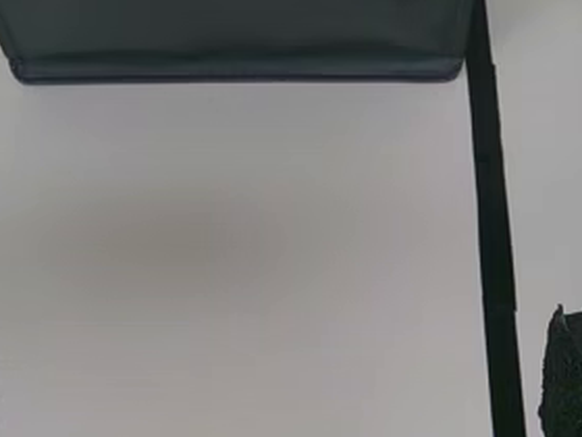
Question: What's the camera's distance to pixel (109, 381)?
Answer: 44.7 centimetres

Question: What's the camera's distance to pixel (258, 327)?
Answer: 46.1 centimetres

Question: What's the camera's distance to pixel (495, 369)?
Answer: 44.7 centimetres

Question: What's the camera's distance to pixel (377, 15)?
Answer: 48.8 centimetres

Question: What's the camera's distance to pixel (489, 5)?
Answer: 57.5 centimetres

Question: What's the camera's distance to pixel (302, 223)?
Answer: 49.3 centimetres

